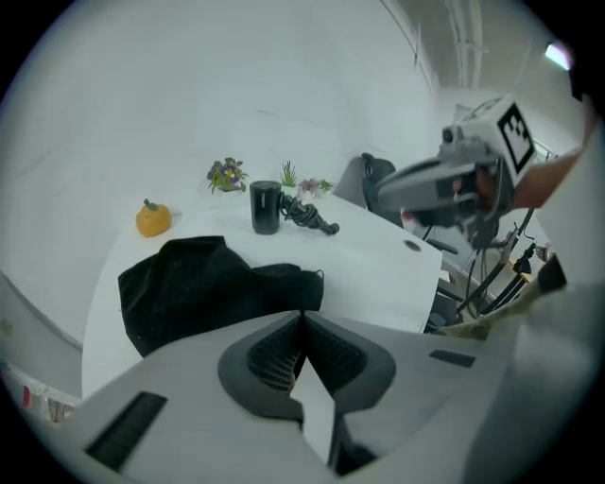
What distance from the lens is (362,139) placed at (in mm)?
683

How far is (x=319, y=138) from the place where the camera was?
53.4cm

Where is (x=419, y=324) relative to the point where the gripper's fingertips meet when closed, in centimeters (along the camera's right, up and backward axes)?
(19.7, -9.0, -7.6)

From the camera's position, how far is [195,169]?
1.108 ft

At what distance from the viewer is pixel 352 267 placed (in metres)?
0.29

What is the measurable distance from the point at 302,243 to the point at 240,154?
353 mm

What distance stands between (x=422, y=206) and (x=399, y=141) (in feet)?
4.59

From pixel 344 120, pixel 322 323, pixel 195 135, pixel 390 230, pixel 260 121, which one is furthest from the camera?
pixel 344 120

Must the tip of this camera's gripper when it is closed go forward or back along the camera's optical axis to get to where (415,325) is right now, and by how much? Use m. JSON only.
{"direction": "forward", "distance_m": 0.074}

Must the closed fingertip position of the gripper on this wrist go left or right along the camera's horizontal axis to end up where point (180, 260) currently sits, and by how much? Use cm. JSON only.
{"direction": "left", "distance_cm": 20.5}

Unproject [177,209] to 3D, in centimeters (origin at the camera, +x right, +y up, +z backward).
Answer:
(-38.6, 10.3, -35.7)

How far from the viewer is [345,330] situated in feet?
0.25

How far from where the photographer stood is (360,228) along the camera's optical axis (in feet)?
1.50

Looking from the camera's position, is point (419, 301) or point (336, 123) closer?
point (419, 301)

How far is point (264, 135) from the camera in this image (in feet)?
1.33

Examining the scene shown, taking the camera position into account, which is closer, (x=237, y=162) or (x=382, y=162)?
(x=237, y=162)

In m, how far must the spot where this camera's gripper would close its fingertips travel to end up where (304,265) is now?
0.17

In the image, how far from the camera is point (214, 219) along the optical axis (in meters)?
0.37

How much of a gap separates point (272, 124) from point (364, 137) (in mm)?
584

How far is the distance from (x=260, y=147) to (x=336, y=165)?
1.349 ft

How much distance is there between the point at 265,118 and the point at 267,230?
38.1 centimetres

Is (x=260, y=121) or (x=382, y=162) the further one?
(x=382, y=162)

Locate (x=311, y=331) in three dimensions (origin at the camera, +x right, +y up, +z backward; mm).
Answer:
(8, -66, -95)

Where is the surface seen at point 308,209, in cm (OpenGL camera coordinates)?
(1.8, 7.9, -33.8)

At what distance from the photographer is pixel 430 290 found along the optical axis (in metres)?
0.25

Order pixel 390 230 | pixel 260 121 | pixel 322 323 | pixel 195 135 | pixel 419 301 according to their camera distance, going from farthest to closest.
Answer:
pixel 390 230
pixel 260 121
pixel 195 135
pixel 419 301
pixel 322 323

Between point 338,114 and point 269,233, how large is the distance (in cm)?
63.9
